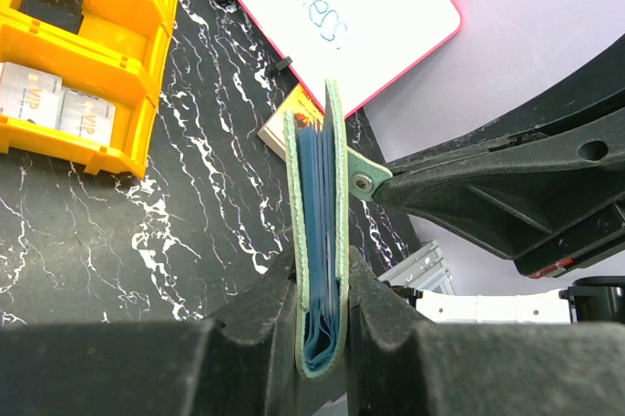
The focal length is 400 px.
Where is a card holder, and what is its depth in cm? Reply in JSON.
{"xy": [316, 142], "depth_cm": 10.8}
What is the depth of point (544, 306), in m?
0.485
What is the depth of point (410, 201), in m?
0.162
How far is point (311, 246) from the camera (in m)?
0.104
